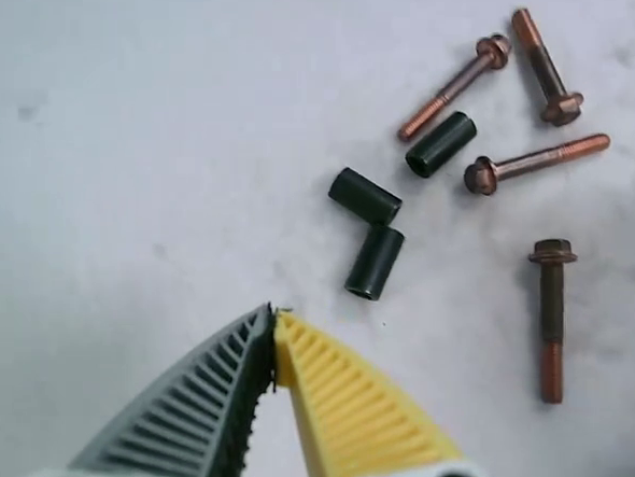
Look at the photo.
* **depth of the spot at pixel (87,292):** 244mm.
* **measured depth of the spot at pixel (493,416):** 214mm.
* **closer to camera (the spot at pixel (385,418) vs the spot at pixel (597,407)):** The spot at pixel (385,418).
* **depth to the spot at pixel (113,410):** 224mm.
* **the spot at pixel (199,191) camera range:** 258mm.
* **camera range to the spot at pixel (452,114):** 245mm.
